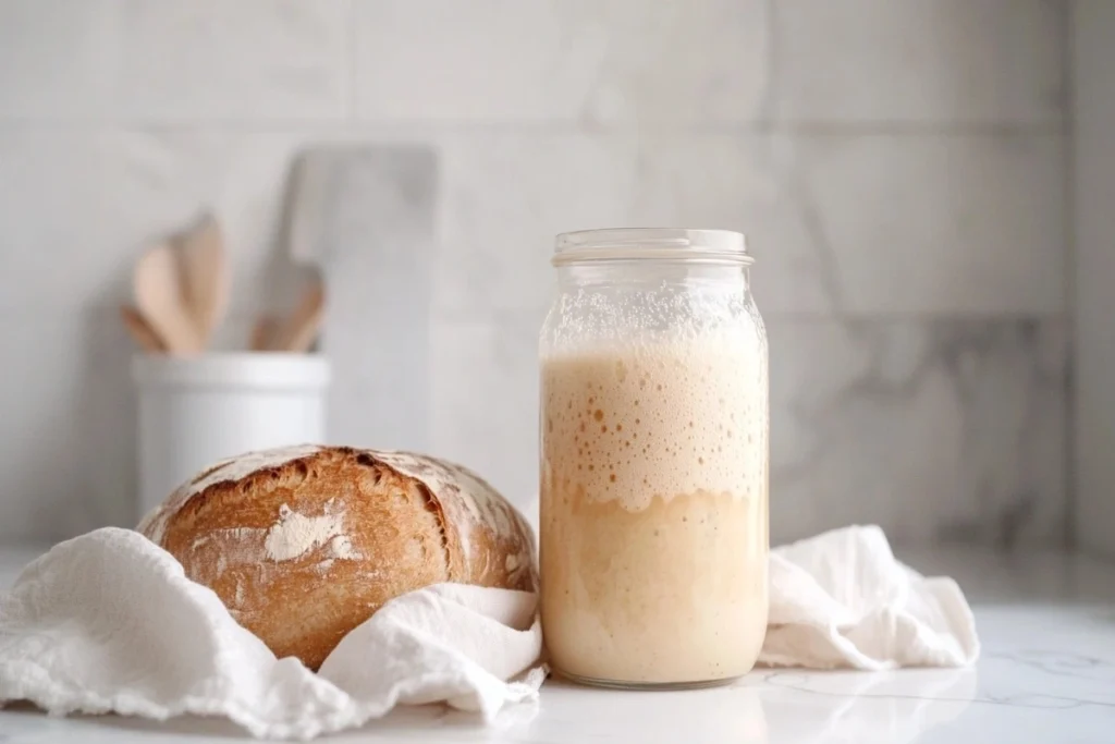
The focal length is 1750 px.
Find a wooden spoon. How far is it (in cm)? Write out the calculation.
Position in the image: (204, 276)
Endpoints: (201, 218), (207, 344)
Size in pixels = √((207 − 201)² + (344 − 218)²) = 126 px
Real size ≈ 8.0 cm
Depth = focal length × real size ÷ size in pixels = 1750 × 8.0 ÷ 126 = 111.1 cm
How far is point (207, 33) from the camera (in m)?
1.128
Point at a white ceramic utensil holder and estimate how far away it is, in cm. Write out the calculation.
Position in the image: (221, 412)
Endpoints: (138, 438), (328, 376)
Size in pixels = √((328 − 138)² + (438 − 376)²) = 200 px
Real size ≈ 11.8 cm
Depth = focal length × real size ÷ size in pixels = 1750 × 11.8 ÷ 200 = 103.2 cm
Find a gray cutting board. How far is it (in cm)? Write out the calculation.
Position in the image: (371, 283)
Endpoints: (358, 145), (387, 447)
Size in pixels = √((387 − 358)² + (447 − 145)²) = 303 px
Real size ≈ 19.1 cm
Depth = focal length × real size ÷ size in pixels = 1750 × 19.1 ÷ 303 = 110.3 cm
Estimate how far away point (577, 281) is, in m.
0.714
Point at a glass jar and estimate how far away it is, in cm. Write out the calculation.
Position in the image: (653, 461)
Endpoints: (653, 230), (653, 685)
Size in pixels = 685 − 230 = 455 px
Real size ≈ 18.0 cm
Depth = focal length × real size ÷ size in pixels = 1750 × 18.0 ÷ 455 = 69.2 cm
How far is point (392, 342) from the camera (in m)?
1.105
